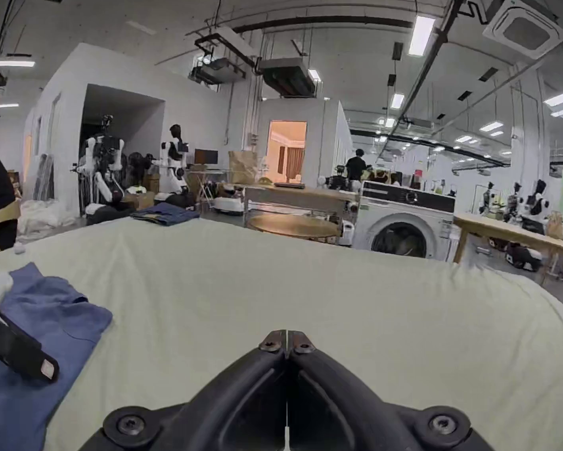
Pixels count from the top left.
The 3D distance between the point at (148,110) and the point at (180,288) comes to 5.58 m.
Straight-line distance, the point at (447,337) to the point at (398,101): 7.33 m.
The point at (398,101) sits 5.57 m from the camera.
A straight line from the point at (384,265) to the point at (107,324) would be 0.77 m long.
